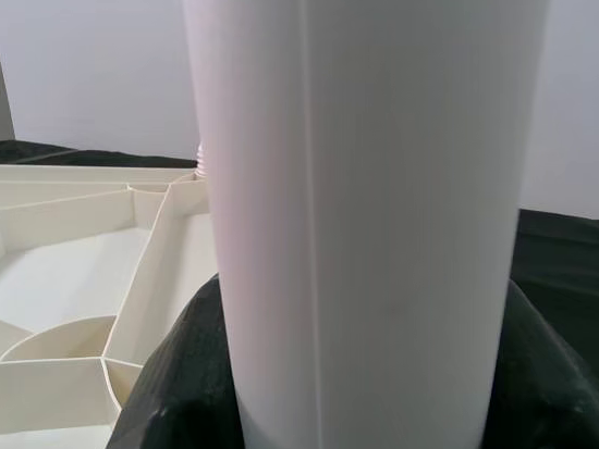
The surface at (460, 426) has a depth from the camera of 0.056 meters.
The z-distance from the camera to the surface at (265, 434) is 0.059 meters.
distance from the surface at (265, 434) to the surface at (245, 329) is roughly 0.015 meters
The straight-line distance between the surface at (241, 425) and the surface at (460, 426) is 0.029 meters.
